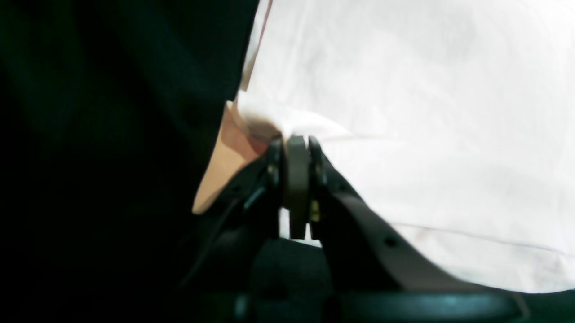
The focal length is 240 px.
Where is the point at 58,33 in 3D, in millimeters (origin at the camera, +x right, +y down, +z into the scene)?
(-153, -86, 156)

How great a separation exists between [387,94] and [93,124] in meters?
0.199

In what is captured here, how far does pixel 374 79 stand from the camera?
171 millimetres

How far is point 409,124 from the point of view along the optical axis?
169mm

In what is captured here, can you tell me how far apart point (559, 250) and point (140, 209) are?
0.283 metres

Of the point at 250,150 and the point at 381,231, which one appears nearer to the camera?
the point at 381,231

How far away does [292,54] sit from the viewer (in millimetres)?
171

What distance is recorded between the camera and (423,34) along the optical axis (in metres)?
0.176

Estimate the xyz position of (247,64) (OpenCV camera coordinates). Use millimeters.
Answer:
(-31, -70, 170)

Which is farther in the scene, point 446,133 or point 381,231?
point 446,133

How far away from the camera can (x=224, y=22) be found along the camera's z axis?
17.3 centimetres

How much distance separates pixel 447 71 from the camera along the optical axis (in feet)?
0.571

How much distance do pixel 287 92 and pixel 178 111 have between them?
0.075 meters

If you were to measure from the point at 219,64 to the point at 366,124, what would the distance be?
110 millimetres

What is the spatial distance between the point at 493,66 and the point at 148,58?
24.6 cm

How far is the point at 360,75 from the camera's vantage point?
0.561 ft

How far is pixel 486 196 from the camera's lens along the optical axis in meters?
0.170

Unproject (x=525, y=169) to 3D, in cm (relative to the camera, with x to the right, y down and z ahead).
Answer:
(16.6, 0.4, 17.1)

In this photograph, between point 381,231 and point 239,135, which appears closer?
point 381,231

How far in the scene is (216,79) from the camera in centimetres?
16.8

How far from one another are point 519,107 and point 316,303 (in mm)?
199
